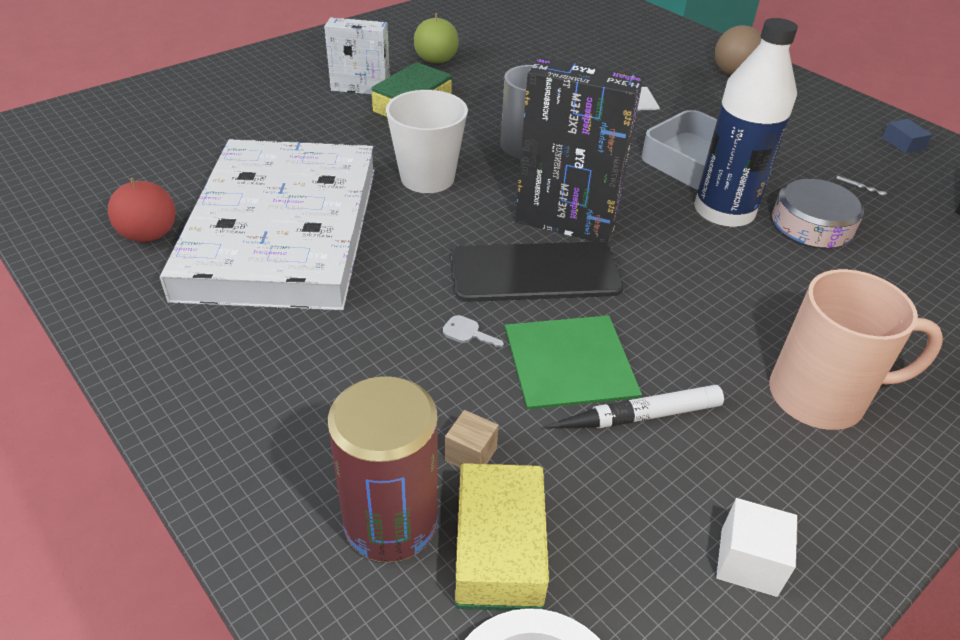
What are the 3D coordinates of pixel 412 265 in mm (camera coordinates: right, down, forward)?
(-66, -53, 765)

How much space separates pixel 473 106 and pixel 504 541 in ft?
2.133

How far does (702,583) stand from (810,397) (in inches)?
7.25

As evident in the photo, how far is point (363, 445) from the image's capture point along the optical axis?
0.453 m

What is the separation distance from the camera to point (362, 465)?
456 mm

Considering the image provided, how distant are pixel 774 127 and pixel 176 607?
1.031 metres

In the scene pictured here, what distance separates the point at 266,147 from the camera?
854mm

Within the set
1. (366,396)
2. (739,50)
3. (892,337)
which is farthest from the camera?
(739,50)

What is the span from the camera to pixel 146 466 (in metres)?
0.583

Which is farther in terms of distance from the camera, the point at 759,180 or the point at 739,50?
the point at 739,50

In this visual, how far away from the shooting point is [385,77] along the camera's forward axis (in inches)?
39.25

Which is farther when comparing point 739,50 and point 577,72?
point 739,50

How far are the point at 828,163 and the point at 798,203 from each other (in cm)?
16.7

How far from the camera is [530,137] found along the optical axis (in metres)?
0.749

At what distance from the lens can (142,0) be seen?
108.44 inches

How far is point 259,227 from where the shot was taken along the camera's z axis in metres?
0.749

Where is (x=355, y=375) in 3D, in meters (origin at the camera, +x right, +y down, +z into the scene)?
(-0.105, 0.047, 0.657)
